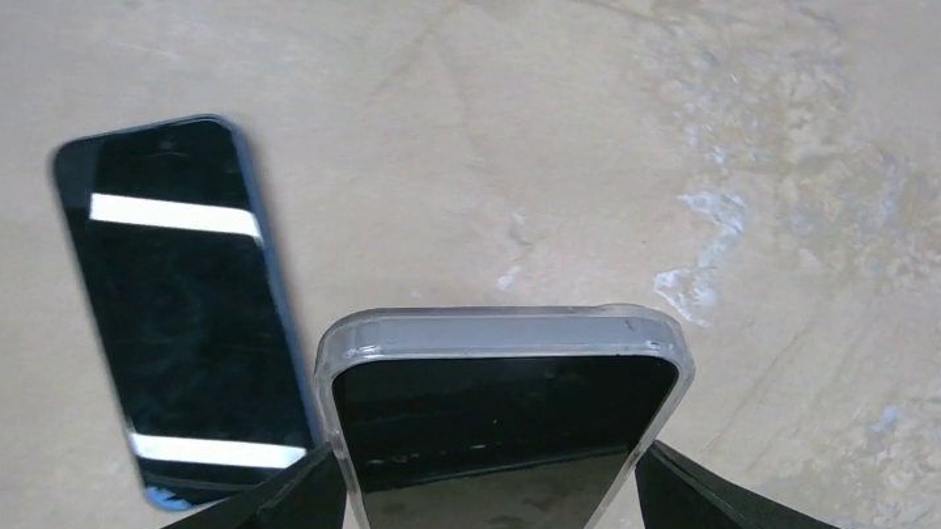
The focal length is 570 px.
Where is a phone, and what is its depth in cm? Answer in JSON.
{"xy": [176, 255], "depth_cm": 21.6}
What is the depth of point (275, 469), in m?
0.227
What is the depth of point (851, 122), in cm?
25.0
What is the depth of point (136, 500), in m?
0.229
